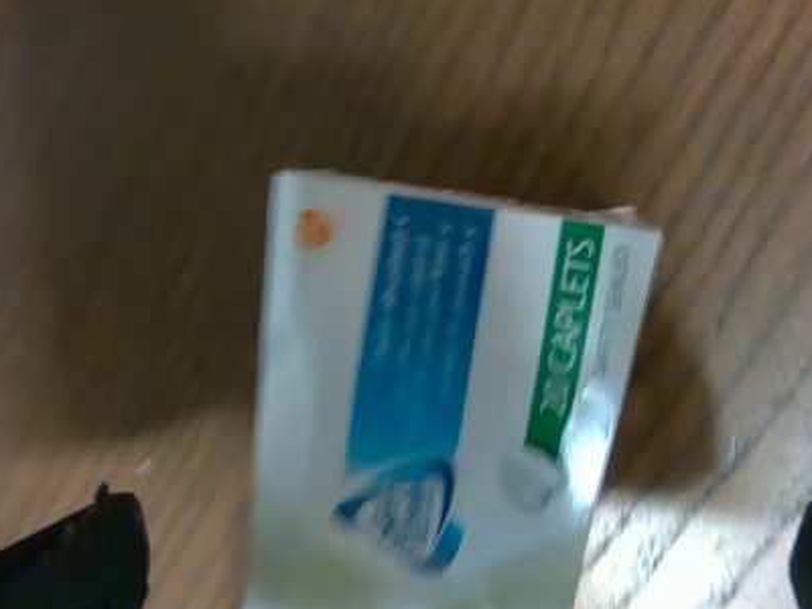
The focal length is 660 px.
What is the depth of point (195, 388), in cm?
12.1
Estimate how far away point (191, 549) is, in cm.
12.7
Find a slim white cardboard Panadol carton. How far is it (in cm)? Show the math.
Pixel: (455, 303)
Opposite edges: (258, 424), (609, 448)
Size in pixels = √((609 − 258)² + (448 − 424)²) = 352 px
Real size ≈ 4.7 cm
Depth = focal length × real size ÷ size in pixels = 660 × 4.7 ÷ 352 = 8.8 cm
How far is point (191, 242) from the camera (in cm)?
11.6
